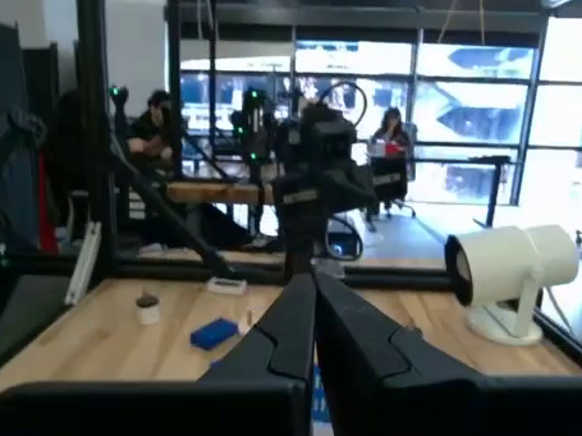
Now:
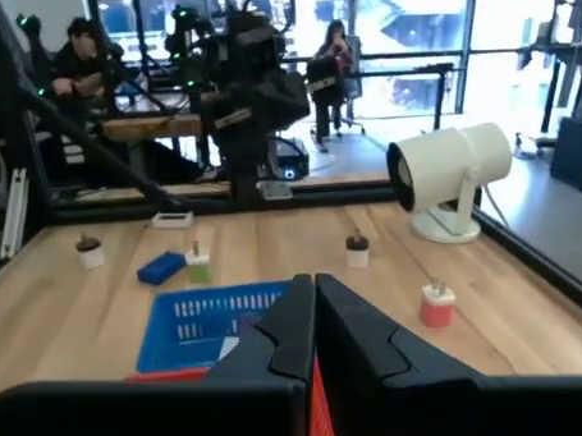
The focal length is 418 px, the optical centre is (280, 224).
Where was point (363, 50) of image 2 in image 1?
[419, 137]
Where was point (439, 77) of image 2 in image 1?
[494, 168]
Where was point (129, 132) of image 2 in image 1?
[190, 195]
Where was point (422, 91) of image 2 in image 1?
[476, 180]
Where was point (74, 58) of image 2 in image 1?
[150, 123]
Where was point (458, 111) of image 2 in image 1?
[513, 203]
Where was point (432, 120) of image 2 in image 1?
[486, 210]
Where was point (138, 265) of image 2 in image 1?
[191, 327]
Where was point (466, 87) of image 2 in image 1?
[522, 180]
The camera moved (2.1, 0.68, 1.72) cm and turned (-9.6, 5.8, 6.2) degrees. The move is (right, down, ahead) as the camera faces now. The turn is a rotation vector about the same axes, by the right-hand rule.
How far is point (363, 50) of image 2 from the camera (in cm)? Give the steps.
In image 1: (419, 137)
Lens distortion: small
Corrected for the turn = (419, 137) rotated by (9.6, -5.8, -6.2) degrees = (365, 51)
Parallax in x = 365 - 363 = 2 px, too small to triangulate
Estimated depth ~ 403.0 cm
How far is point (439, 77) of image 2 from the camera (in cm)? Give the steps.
In image 1: (494, 168)
Lens distortion: small
Corrected for the turn = (494, 168) rotated by (9.6, -5.8, -6.2) degrees = (440, 78)
Parallax in x = 440 - 439 = 1 px, too small to triangulate
Estimated depth ~ 405.3 cm
